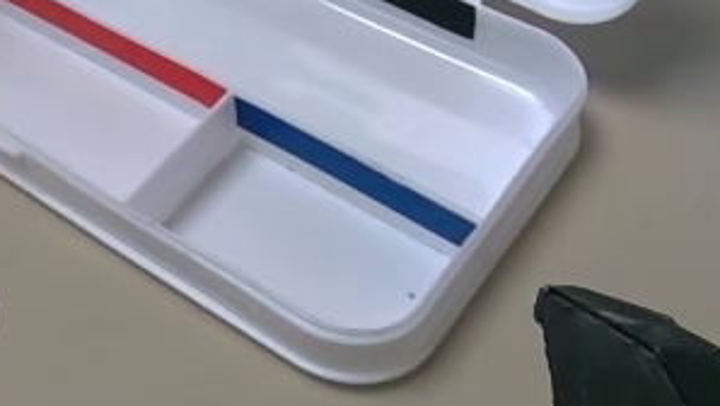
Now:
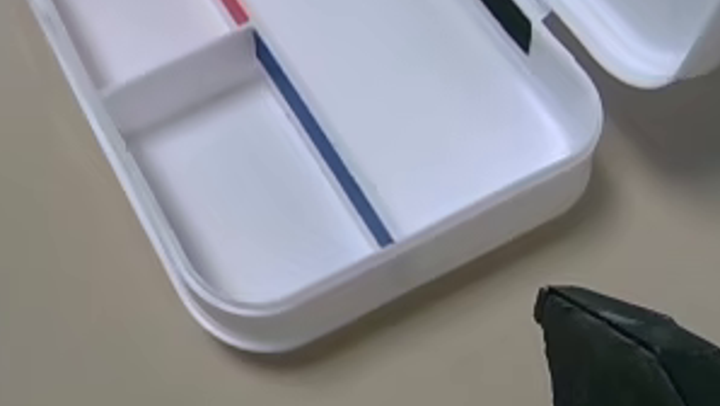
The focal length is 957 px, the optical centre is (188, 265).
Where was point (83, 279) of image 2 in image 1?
out of view
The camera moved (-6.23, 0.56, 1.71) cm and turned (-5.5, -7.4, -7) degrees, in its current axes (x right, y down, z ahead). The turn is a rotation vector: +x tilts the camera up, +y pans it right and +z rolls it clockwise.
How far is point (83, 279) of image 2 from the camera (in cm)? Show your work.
Match in image 1: out of view, so can't triangulate
Depth ≈ 18.5 cm
